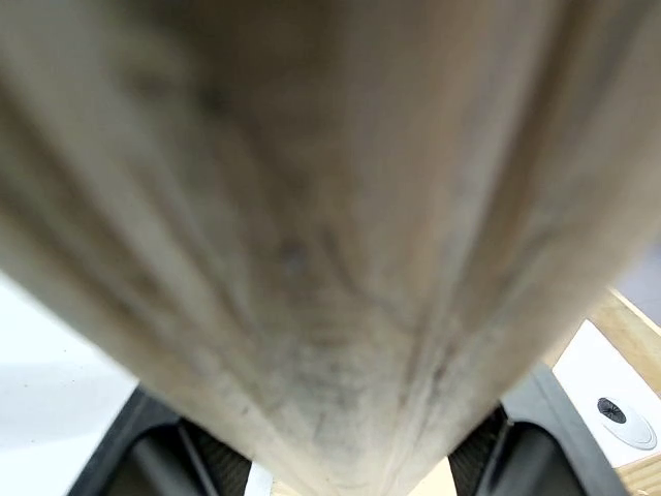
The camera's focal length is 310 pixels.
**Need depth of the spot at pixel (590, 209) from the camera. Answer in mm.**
47 mm

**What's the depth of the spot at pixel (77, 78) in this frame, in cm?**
4.3 cm

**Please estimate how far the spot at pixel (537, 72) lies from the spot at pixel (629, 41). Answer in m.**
0.013 m

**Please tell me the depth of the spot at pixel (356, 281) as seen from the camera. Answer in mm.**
50 mm

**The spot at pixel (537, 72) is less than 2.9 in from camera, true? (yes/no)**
yes

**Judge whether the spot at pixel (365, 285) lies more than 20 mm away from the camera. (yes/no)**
yes

